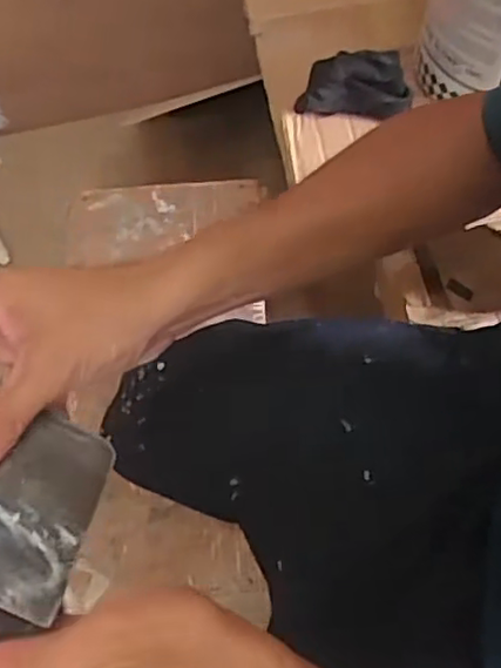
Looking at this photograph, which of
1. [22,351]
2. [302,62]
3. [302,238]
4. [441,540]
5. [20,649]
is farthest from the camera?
[302,62]

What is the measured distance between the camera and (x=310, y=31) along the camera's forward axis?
2.547ft

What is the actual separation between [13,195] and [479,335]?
907 mm

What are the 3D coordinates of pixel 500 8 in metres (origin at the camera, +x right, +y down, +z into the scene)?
(0.199, -0.259, 0.556)

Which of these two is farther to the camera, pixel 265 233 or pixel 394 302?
pixel 394 302

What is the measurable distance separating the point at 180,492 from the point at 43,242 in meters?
0.733

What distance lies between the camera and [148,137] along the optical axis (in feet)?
4.039

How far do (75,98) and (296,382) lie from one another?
0.866 m

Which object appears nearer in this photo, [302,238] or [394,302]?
[302,238]

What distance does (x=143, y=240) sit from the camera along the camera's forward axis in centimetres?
85.9

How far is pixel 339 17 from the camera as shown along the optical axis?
2.528 feet

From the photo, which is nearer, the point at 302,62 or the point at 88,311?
the point at 88,311

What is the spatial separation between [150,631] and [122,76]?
107.2cm

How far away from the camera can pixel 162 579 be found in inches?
27.44

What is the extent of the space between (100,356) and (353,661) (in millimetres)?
322

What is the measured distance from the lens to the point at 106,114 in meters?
1.262

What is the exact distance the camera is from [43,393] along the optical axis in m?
0.358

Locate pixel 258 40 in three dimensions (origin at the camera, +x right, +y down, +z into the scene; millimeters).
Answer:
(9, -316, 768)

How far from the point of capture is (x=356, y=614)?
54.5cm

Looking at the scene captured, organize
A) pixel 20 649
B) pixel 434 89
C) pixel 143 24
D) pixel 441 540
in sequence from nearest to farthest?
1. pixel 20 649
2. pixel 441 540
3. pixel 434 89
4. pixel 143 24

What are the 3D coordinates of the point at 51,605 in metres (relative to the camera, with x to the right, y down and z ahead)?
(-0.086, 0.116, 0.325)

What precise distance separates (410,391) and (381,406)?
24mm

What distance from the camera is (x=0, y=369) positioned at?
1.278 feet
